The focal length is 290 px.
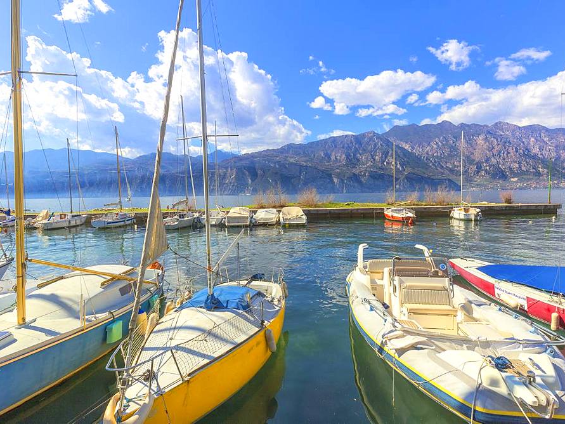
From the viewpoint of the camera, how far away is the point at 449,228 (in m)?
28.4

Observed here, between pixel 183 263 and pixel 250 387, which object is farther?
pixel 183 263

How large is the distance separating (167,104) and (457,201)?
4592 cm

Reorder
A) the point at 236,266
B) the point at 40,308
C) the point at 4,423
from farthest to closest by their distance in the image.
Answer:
the point at 236,266
the point at 40,308
the point at 4,423

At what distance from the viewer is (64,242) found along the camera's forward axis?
2469 cm

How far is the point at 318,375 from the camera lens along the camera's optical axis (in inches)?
258

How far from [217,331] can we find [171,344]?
86 cm

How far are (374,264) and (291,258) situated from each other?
303 inches

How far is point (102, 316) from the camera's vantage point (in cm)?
716

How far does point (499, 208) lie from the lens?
3863cm

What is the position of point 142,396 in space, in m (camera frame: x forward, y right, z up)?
(4.01, -1.96, -2.59)

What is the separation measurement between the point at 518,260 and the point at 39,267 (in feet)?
88.6

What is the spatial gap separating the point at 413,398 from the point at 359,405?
40.7 inches

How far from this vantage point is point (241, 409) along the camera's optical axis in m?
5.41

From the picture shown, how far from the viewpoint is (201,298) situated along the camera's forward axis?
22.8 feet

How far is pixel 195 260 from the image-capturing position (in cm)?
1826

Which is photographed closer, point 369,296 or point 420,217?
point 369,296

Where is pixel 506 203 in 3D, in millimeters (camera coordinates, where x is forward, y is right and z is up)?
(41332, 32170, 1173)

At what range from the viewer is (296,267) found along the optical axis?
50.9ft

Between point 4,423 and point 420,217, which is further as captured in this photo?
point 420,217

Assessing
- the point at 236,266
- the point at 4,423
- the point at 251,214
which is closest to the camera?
the point at 4,423

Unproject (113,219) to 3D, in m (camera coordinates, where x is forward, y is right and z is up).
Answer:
(31.93, -18.88, -0.85)

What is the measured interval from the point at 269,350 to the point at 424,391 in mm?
3120
